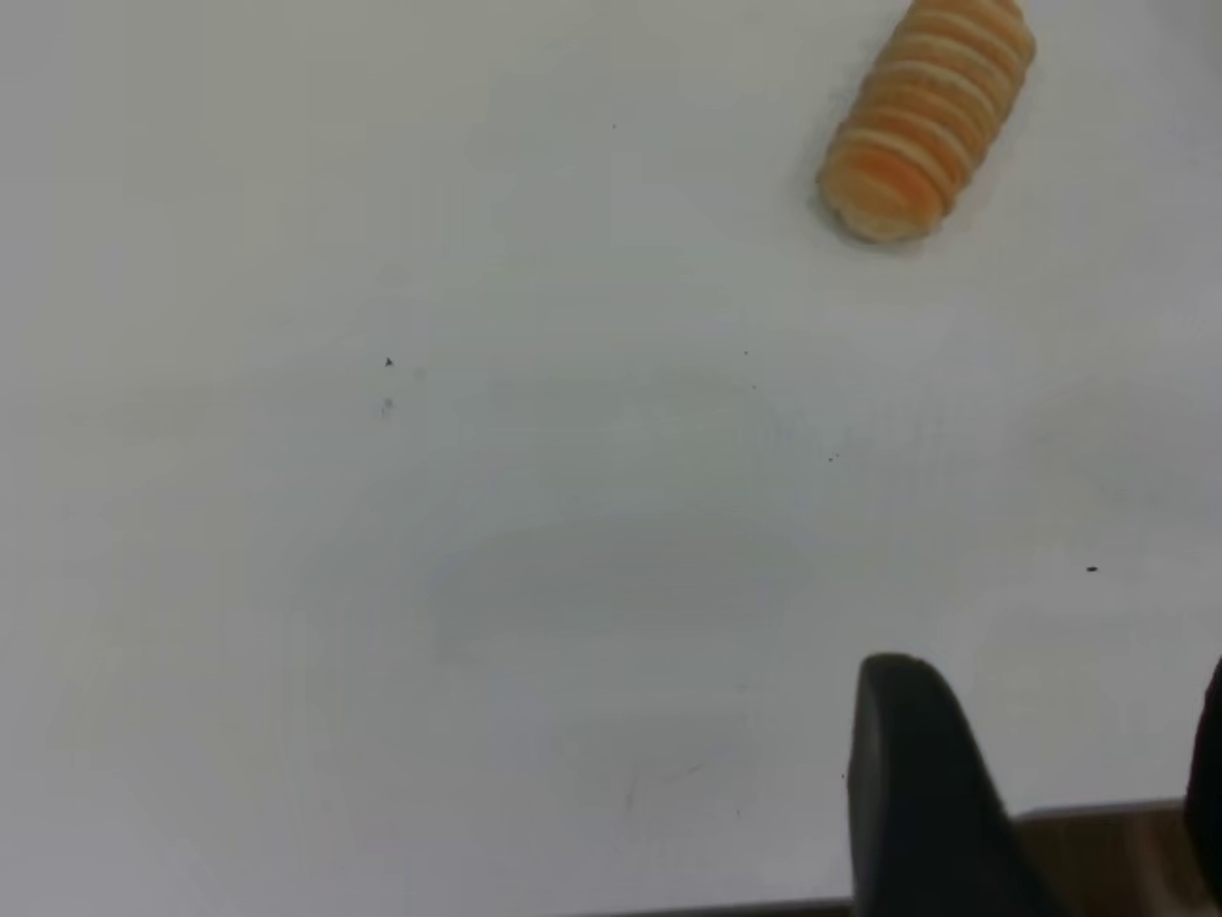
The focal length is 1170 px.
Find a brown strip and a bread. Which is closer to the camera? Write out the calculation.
Brown strip: at (1129, 860), depth ≈ 41.3 cm
Bread: at (928, 113), depth ≈ 50.7 cm
Depths: 41.3 < 50.7
Closer to the camera: brown strip
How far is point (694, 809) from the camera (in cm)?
42.2
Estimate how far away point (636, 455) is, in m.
0.49
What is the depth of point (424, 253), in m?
0.53
